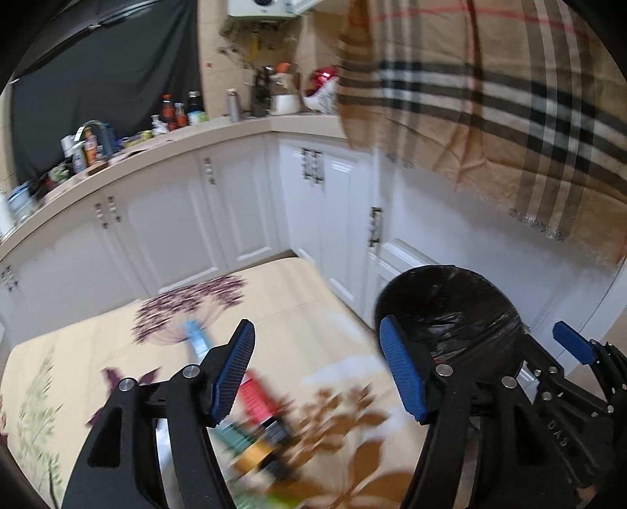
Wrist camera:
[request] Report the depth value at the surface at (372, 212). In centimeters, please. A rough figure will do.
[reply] 59 centimeters
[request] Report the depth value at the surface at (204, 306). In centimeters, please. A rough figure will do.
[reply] 28 centimeters
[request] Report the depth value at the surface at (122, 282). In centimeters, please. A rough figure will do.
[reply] 85 centimeters
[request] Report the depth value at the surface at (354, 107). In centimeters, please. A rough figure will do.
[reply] 42 centimeters
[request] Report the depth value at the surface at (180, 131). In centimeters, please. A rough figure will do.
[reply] 111 centimeters
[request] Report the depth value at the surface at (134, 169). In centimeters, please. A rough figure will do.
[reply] 67 centimeters
